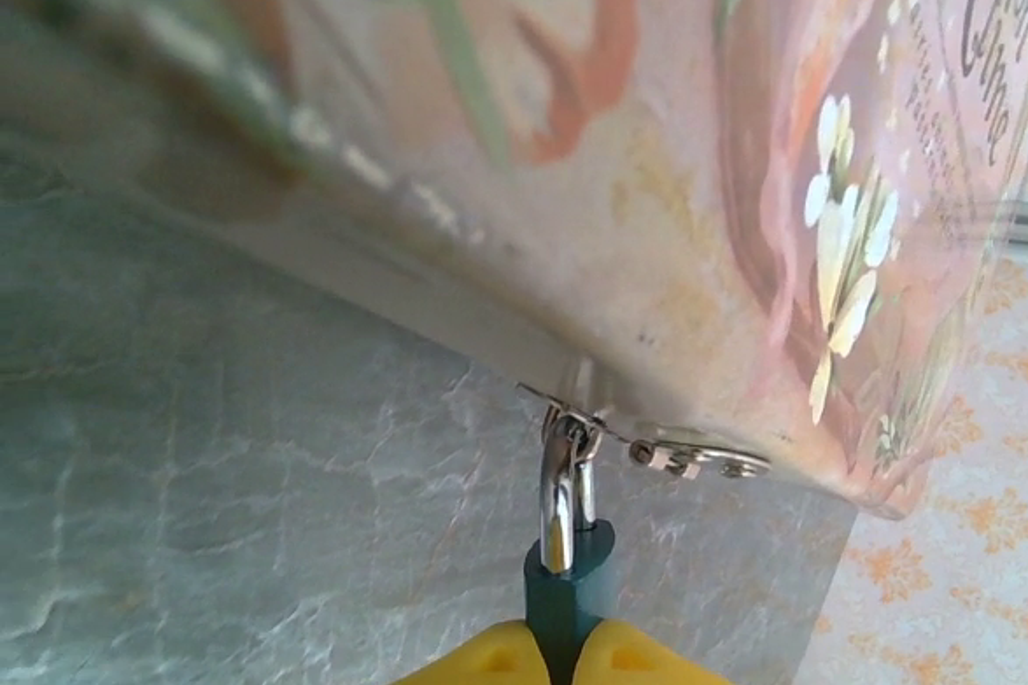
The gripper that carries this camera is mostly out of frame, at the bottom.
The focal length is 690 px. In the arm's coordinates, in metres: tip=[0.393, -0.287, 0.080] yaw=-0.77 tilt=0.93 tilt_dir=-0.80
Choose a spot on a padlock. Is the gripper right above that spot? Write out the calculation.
Padlock: at (570, 582)
Where the gripper would land: (283, 503)
Offset right in the image ≈ 0.001 m
Offset up in the image ≈ 0.015 m (measured in the arm's xy plane; from this camera angle, the point appears below the landing spot)
Image right, in the arm's axes = (cos(yaw), sin(yaw)) = (cos(-0.77), sin(-0.77)) = (0.718, -0.696)
Image up, in the arm's axes = (-sin(yaw), cos(yaw)) = (0.696, 0.718)
Move = offset right × image right + offset up × image up = 0.001 × (0.718, -0.696) + 0.015 × (0.696, 0.718) = (0.011, 0.010) m
Target = tip + move = (0.393, -0.287) + (0.011, 0.010) = (0.404, -0.277) m
Length of the move = √(0.011² + 0.010²) = 0.015 m
Lined up (within 0.02 m)? 0.015 < 0.02, so yes
